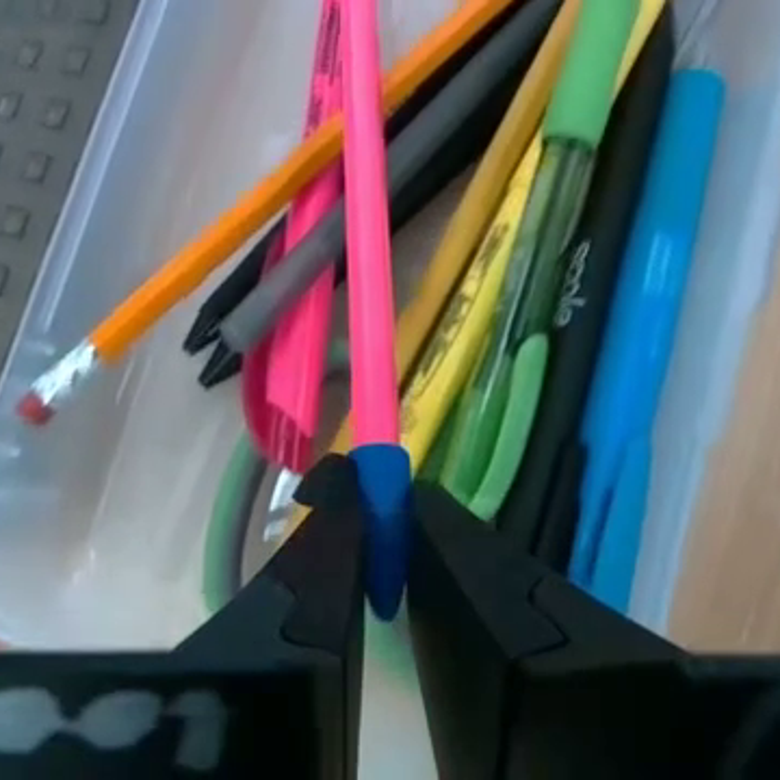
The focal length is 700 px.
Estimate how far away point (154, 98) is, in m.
0.16
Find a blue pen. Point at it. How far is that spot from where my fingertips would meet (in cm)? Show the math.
Where the fingertips would meet: pixel (392, 520), depth ≈ 11.0 cm
Blue pen: pixel (648, 300), depth ≈ 13.7 cm
Forward = object depth - fingertip depth = 13.7 - 11.0 = 2.7 cm
Right of the fingertips ≈ 5.3 cm
Down from the fingertips ≈ -3.8 cm
Total distance = √(forward² + right² + down²) = √(2.7² + 5.3² + (-3.8)²) = 7.1 cm
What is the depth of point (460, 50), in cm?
15.7
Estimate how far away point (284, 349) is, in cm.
14.6
